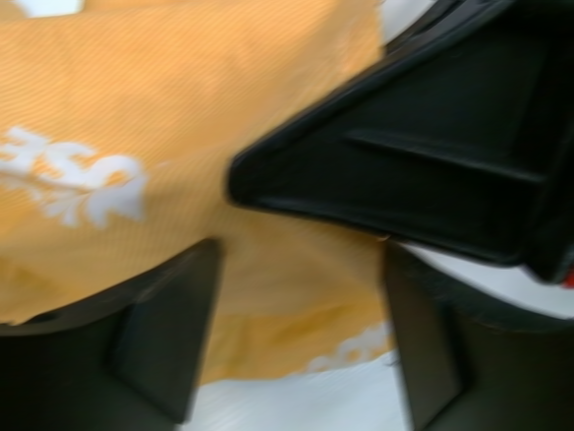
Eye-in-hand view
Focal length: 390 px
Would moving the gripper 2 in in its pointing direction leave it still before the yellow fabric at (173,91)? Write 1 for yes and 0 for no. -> 1
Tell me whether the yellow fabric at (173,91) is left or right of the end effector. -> Left.
